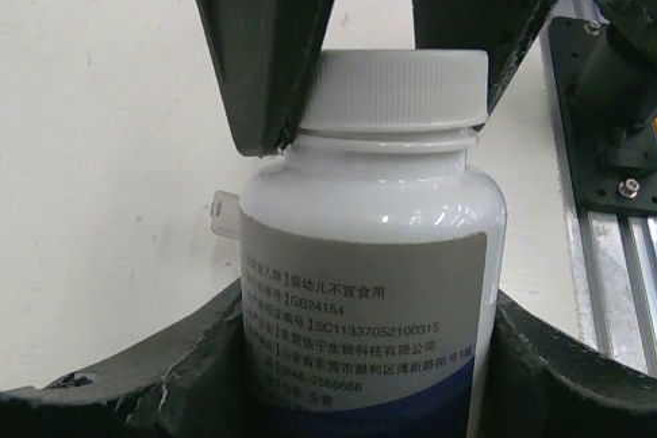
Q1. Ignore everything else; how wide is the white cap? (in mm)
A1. 12

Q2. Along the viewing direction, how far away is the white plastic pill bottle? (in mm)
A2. 80

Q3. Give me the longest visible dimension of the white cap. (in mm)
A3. 29

